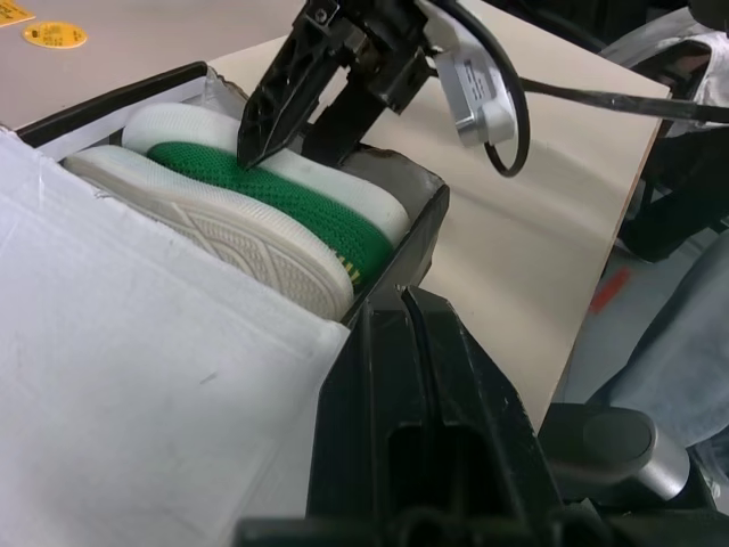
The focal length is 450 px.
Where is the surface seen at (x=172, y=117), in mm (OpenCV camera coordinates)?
(-93, -78, 220)

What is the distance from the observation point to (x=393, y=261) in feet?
0.631

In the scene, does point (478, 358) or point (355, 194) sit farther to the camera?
point (355, 194)

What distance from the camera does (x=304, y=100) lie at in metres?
0.205

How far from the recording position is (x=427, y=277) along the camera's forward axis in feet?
0.922

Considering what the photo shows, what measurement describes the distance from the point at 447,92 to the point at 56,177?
0.161m

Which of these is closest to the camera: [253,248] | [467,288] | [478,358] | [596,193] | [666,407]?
[478,358]

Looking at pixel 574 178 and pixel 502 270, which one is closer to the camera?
pixel 502 270

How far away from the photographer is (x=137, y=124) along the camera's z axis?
0.728ft

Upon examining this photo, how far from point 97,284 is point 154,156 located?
0.282 feet

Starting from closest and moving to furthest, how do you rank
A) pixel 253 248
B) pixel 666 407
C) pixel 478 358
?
pixel 478 358, pixel 253 248, pixel 666 407

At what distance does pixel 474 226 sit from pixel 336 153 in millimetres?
129

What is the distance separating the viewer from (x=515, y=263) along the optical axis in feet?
1.012

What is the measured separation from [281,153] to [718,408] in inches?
22.23

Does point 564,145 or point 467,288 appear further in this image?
point 564,145

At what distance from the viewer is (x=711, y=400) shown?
506mm

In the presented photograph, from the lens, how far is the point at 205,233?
7.44 inches

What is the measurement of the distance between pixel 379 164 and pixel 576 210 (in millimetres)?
209

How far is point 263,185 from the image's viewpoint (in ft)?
0.732

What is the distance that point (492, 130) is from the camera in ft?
0.631

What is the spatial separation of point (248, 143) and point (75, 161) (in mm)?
79

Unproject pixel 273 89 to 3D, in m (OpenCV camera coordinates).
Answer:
(-0.041, -0.086, 0.206)

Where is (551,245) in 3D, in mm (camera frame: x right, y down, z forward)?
(140, -23, 330)
